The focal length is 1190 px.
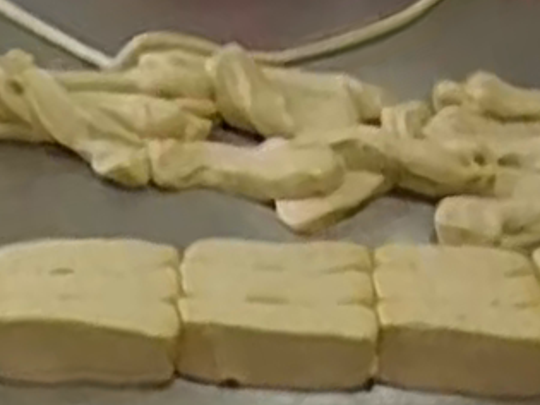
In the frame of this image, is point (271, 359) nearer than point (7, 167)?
Yes

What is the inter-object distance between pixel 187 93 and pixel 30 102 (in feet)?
0.391

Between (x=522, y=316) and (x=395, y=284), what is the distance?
0.079 metres

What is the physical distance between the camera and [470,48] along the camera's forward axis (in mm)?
2075

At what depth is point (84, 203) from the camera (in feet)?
2.894

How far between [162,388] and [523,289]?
226mm

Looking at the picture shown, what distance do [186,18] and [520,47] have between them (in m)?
0.956

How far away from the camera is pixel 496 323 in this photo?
69.8 cm

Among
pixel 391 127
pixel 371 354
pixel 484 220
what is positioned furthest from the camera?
pixel 391 127

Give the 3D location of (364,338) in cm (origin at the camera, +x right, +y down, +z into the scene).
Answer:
(5.5, 7.9, 69.1)

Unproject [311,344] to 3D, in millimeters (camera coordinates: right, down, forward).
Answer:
(24, 82, 695)

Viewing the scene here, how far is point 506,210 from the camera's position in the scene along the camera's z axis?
0.826 metres

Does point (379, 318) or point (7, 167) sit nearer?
point (379, 318)

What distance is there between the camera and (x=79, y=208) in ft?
2.887

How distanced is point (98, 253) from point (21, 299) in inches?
2.30

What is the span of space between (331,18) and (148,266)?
688 millimetres

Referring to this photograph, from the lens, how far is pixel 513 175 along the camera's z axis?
0.879 m

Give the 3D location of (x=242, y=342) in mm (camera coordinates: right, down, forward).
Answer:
(-16, 82, 702)

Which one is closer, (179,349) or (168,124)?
(179,349)

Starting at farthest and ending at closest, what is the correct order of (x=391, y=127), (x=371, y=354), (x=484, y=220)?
1. (x=391, y=127)
2. (x=484, y=220)
3. (x=371, y=354)

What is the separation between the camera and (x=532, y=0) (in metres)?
2.070

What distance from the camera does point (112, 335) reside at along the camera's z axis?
0.697 metres

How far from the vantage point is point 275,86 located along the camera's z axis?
927 mm
